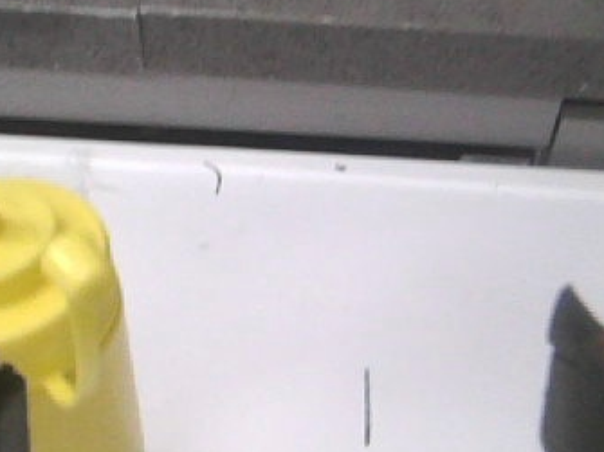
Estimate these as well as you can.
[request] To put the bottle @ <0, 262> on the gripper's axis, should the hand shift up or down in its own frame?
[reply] down
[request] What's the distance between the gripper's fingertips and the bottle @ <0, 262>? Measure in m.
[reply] 0.112 m
